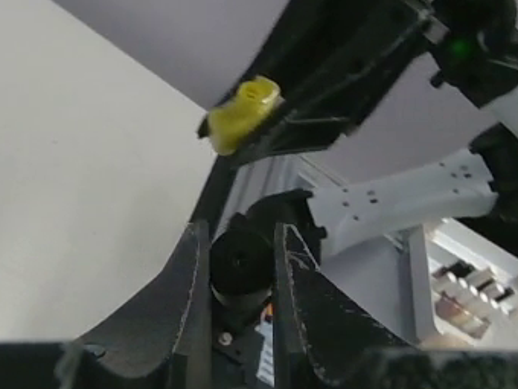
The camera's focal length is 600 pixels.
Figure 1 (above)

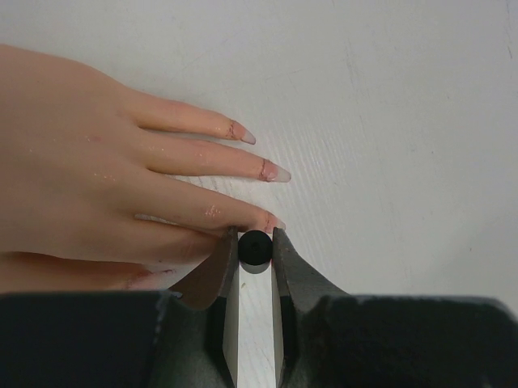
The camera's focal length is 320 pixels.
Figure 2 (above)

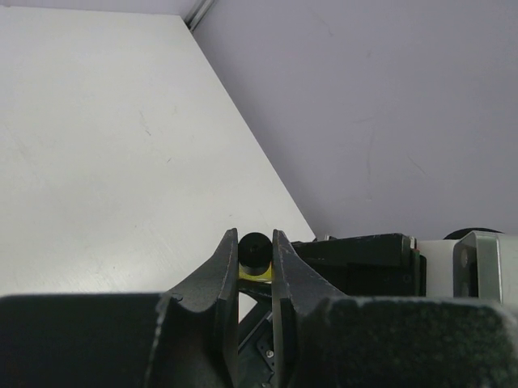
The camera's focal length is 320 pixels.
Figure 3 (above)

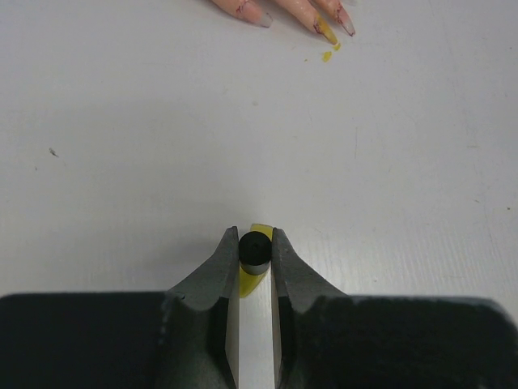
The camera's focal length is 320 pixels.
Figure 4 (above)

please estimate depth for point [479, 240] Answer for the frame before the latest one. 15.7 centimetres
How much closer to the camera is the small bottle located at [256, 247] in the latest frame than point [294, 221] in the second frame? 5.9 centimetres
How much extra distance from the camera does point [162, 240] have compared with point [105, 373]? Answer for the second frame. 9.9 centimetres
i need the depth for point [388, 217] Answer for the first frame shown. 62.8 centimetres
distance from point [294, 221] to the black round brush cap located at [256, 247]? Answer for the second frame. 6.3 centimetres
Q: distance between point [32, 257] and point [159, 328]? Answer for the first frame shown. 54.2 centimetres
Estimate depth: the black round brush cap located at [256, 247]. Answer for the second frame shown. 13.2 centimetres
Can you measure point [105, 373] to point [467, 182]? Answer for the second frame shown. 31.6 centimetres
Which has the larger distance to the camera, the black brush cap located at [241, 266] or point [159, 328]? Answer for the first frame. the black brush cap located at [241, 266]
